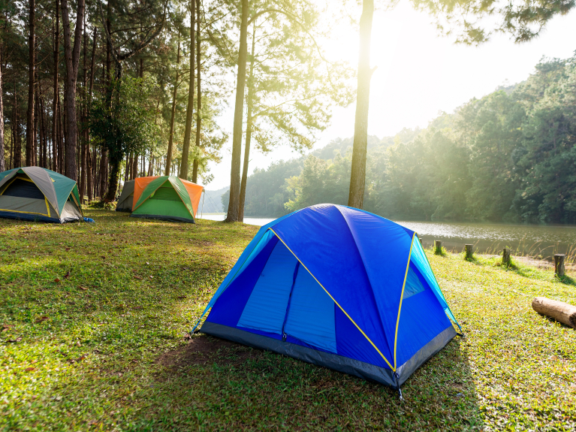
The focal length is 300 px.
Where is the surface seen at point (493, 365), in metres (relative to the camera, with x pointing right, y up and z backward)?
(2.13, -1.55, -3.07)

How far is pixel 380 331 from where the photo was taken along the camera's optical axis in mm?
2789

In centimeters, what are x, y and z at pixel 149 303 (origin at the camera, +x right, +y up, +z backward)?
(-194, -123, -435)

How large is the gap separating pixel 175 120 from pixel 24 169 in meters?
13.4

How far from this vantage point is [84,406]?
2.34 m

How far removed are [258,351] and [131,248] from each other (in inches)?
187

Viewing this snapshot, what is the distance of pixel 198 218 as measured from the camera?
15.6 meters

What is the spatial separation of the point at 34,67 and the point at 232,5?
31.8 ft

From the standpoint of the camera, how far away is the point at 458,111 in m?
43.3

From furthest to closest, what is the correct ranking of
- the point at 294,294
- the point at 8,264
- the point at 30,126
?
the point at 30,126 > the point at 8,264 > the point at 294,294

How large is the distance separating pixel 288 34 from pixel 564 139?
31.3 meters

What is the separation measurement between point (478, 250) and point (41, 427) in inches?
648

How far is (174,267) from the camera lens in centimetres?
592

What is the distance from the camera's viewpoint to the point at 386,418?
2.35 metres

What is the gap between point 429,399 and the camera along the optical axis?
8.43ft

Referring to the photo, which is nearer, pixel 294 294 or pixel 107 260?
pixel 294 294

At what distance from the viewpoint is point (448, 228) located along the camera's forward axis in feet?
90.4

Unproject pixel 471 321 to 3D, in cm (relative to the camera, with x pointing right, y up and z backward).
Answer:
(261, -149, -420)

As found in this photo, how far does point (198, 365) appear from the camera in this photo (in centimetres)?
298

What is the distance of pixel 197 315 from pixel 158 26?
56.2 feet

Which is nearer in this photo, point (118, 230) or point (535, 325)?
point (535, 325)

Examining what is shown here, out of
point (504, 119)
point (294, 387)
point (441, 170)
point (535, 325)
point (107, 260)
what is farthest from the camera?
point (441, 170)
